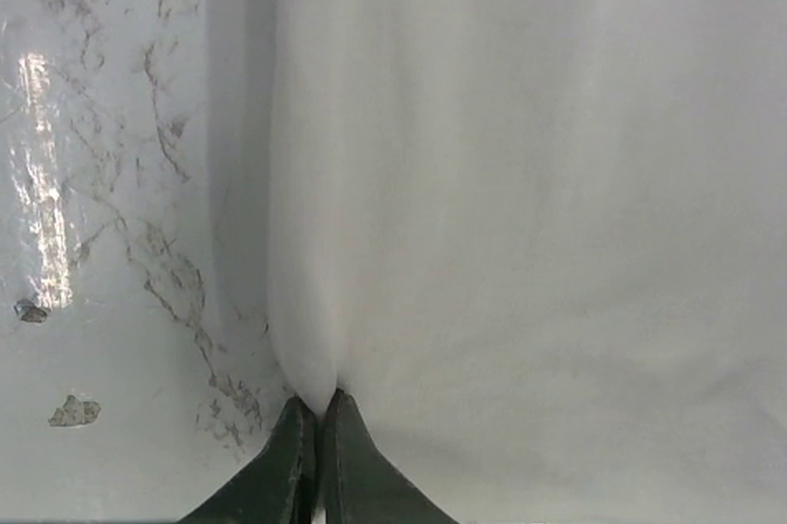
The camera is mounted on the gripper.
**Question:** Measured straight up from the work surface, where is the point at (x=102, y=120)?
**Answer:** approx. 0.0 cm

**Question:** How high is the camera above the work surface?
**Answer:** approx. 13.1 cm

